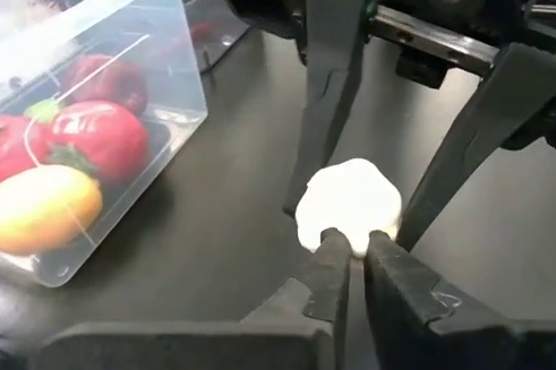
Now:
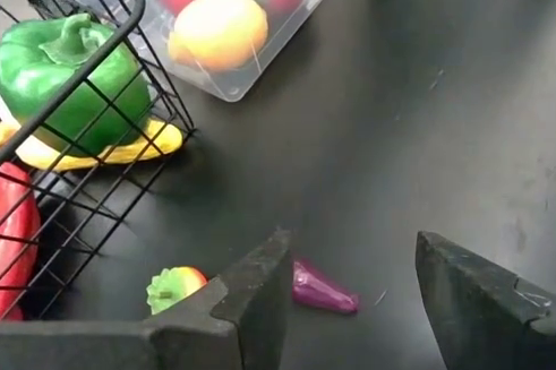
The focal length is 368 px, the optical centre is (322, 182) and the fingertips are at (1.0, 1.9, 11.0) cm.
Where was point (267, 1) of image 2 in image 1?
[98, 169]
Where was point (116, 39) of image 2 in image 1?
out of view
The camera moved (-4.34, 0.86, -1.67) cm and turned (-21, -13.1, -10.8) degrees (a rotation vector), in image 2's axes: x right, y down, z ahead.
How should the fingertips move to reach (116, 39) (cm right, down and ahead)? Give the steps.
In image 1: out of view, so can't triangulate
Depth by eye: about 17.4 cm
Right of the camera: about -9.9 cm
Down from the camera: about -6.9 cm
Offset = (right, down, depth) - fingertips = (-9.9, -6.9, 17.4) - (1.0, 1.9, 11.0) = (-10.9, -8.8, 6.4) cm
Between the fingers? no
